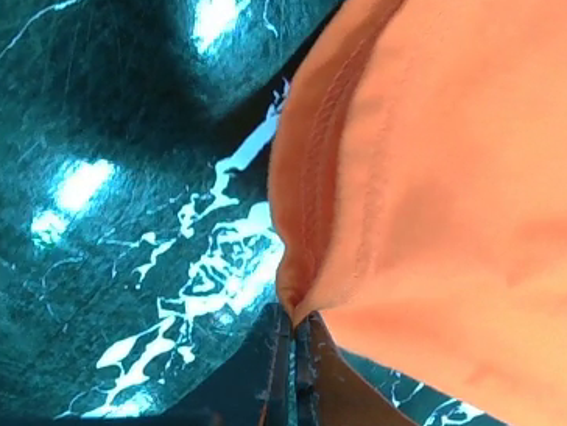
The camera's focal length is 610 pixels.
How far would I have to move to get from the spot at <86, 411> to the spot at <544, 267> in a straight line?
A) 4.1in
B) 6.5in

B

What's the distance to the spot at <30, 300> from the camera position?
A) 7.0in
B) 49.6in
C) 25.9in
D) 13.5in

A

distance from camera to the spot at <50, 83>?
A) 13.0in
B) 5.9in
C) 8.7in
D) 4.0in

B

Is the spot at <211, 350> less than 4.8in out from the lens?
A) No
B) Yes

A

what is distance of the spot at <86, 411> to the camera
A) 4.3in
B) 2.2in
C) 8.1in

C

If I'm looking through this camera, how far away is the spot at <544, 267>?
A) 5.3in
B) 8.2in
C) 3.4in
D) 2.2in

B

What is the direct line distance between the spot at <50, 83> and the spot at <211, 350>?
A) 2.0in
B) 4.0in
C) 1.4in
D) 2.8in

B

Quick one: depth of the spot at <86, 13>?
A) 24.4in
B) 5.7in
C) 2.7in
D) 11.8in

B

